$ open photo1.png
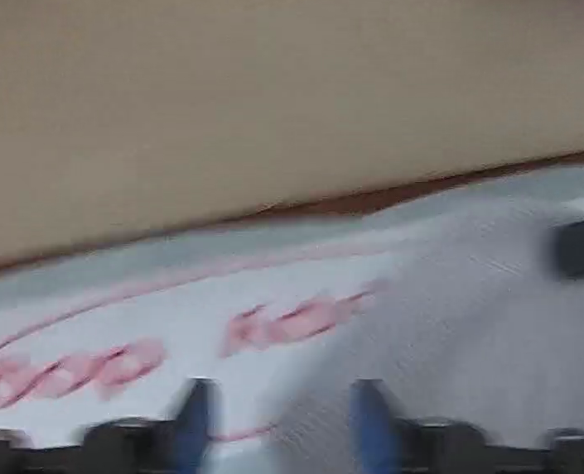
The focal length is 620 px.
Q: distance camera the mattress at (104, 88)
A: about 27.7cm
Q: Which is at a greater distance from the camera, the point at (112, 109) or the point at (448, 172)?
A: the point at (448, 172)
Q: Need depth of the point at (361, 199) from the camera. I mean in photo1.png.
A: about 34.6cm
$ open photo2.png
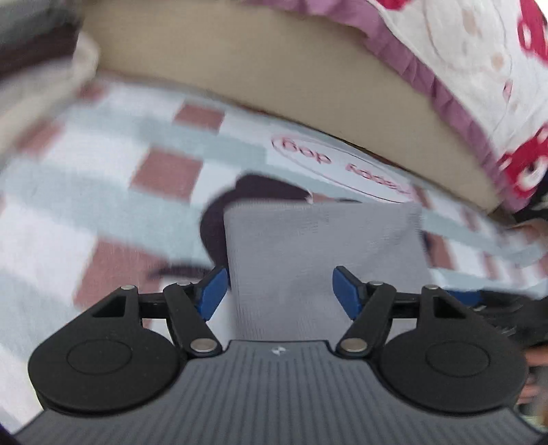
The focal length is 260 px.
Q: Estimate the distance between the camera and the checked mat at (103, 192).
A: about 22.2cm
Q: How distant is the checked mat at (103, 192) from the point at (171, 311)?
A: about 21.1cm
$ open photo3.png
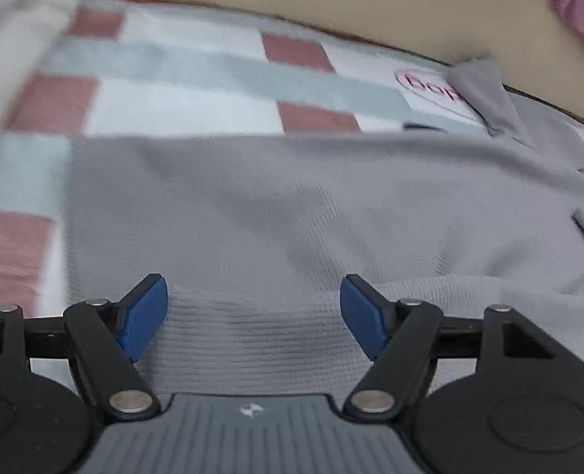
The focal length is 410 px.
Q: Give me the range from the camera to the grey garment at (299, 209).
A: about 24.1cm
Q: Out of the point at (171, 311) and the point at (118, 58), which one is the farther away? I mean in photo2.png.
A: the point at (118, 58)
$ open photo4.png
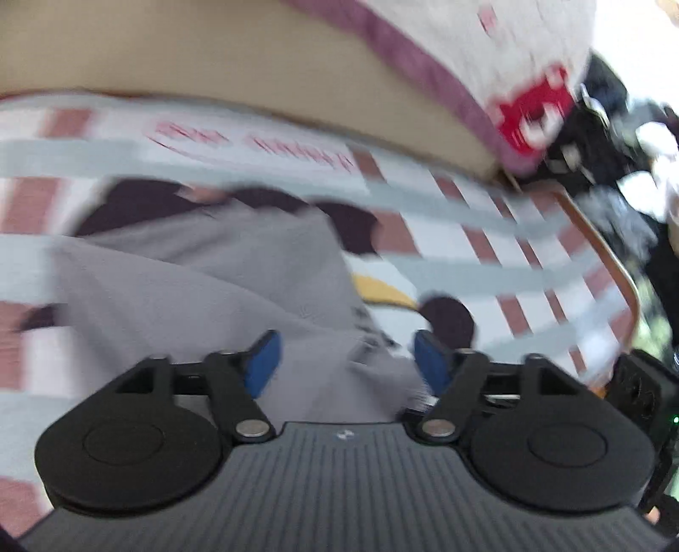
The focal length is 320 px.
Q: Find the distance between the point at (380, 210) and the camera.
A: about 42.7cm
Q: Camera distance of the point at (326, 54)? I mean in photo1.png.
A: about 30.5cm
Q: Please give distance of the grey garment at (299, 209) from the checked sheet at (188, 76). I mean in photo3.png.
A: about 15.2cm
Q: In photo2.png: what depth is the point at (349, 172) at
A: about 42.9cm
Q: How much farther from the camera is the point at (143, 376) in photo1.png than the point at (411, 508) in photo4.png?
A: 20.4cm
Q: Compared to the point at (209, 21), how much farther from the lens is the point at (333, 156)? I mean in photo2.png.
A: about 12.9cm
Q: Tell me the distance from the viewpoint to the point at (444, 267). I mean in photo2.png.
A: about 37.1cm
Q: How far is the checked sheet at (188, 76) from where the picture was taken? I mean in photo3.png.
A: about 30.2cm
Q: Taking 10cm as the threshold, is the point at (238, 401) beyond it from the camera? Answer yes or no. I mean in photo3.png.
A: no
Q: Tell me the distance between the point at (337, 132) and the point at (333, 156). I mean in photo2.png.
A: about 6.5cm
